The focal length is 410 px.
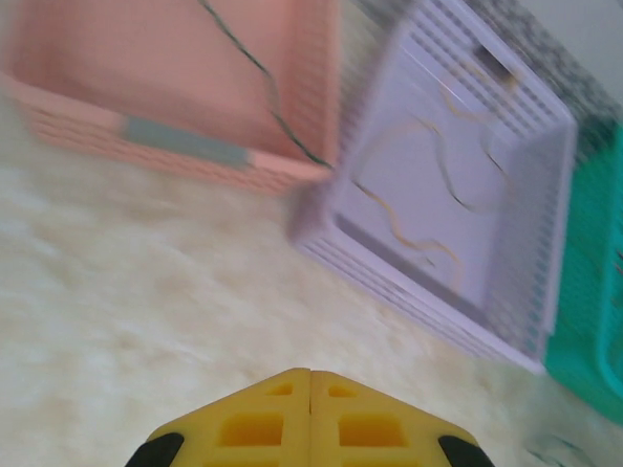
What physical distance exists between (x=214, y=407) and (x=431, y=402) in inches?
14.80

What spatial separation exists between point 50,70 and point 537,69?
1.780 ft

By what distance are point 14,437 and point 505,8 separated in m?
0.61

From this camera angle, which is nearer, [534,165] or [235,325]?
[235,325]

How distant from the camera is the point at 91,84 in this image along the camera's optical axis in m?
0.31

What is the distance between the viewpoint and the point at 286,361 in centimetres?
33.7

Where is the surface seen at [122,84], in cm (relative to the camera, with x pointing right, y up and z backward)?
(-15.0, 11.8, -32.5)

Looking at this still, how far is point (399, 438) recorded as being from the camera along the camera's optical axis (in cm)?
6.7

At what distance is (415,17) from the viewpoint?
472 millimetres

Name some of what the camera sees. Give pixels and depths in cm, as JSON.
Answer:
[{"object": "pink perforated plastic basket", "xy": [84, 118], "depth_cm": 22.8}, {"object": "lilac perforated plastic basket", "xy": [421, 294], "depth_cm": 31.6}]

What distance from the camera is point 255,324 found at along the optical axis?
331mm

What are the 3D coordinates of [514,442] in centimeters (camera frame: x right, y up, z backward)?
(21.9, -22.6, -43.8)

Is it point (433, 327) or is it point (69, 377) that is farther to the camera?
point (433, 327)

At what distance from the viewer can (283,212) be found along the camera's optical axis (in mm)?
371

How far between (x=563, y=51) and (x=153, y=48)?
47.0 cm

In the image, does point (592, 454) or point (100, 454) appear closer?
point (100, 454)

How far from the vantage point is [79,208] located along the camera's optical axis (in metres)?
0.29

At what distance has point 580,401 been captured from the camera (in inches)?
20.11
